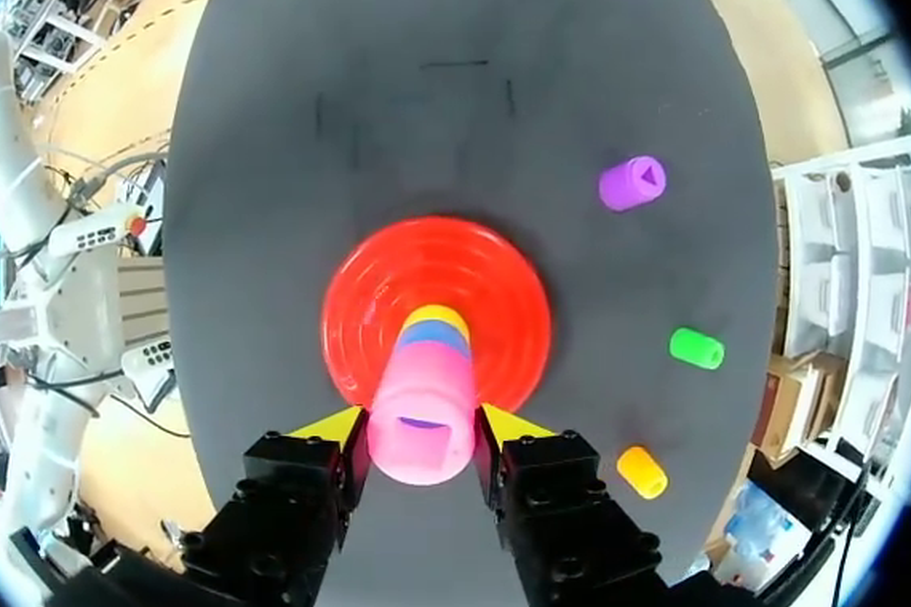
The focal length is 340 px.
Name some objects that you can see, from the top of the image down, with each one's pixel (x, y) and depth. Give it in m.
purple cylinder: [640, 181], 0.193 m
red plate: [467, 267], 0.227 m
green cylinder: [688, 345], 0.229 m
yellow cup: [635, 465], 0.240 m

